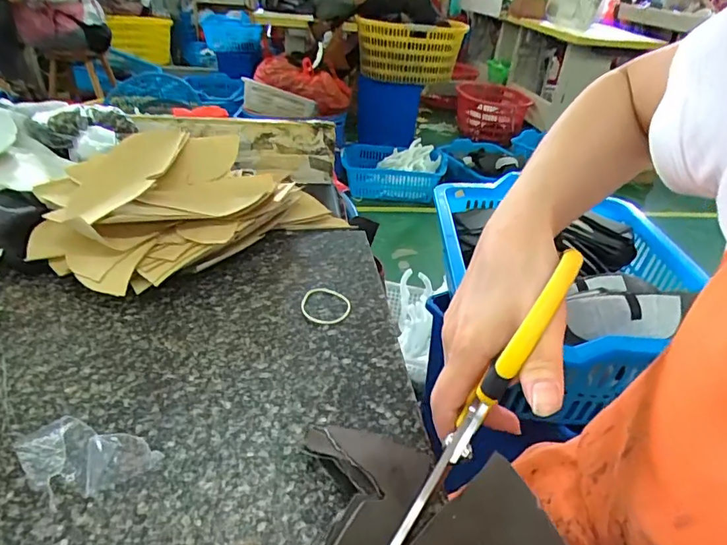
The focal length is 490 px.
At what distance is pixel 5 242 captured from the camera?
42.8 centimetres

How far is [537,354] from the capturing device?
250mm

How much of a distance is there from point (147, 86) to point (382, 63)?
3.928ft

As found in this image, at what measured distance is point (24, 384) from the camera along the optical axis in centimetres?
32.3

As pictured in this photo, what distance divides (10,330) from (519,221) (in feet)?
1.219

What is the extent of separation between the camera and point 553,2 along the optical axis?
2201mm

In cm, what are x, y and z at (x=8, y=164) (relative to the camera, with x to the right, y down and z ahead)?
(-36.2, -11.0, 49.9)

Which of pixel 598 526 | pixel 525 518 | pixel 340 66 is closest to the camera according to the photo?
pixel 525 518

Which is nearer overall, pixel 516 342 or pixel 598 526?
pixel 516 342

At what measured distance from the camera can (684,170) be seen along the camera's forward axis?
28.3 centimetres

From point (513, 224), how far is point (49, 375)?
322 mm

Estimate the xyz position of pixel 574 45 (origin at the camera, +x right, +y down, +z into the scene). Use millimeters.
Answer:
(905, -975, 2098)

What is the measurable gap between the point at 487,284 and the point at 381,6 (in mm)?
1858

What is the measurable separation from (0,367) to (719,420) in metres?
0.410

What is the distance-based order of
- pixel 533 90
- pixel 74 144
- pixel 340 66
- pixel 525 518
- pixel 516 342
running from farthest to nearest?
1. pixel 533 90
2. pixel 340 66
3. pixel 74 144
4. pixel 516 342
5. pixel 525 518

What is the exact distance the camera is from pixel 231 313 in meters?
0.406

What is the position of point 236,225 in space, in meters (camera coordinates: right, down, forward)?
(-0.117, -0.043, 0.452)

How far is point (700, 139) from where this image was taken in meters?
0.270

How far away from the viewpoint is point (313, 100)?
6.830 ft

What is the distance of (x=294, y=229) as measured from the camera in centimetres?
52.8

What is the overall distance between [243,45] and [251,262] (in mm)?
2379

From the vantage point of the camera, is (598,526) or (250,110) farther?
(250,110)

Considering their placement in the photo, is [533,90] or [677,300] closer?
[677,300]
